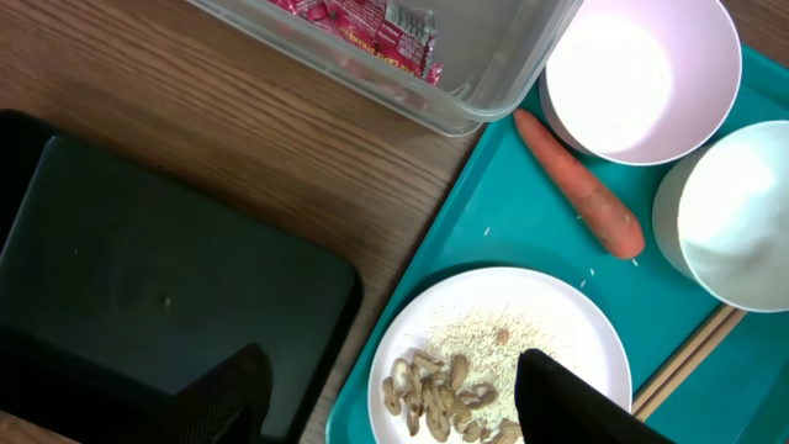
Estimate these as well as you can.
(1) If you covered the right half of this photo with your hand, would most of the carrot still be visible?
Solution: No
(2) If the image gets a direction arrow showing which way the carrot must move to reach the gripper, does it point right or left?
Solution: Left
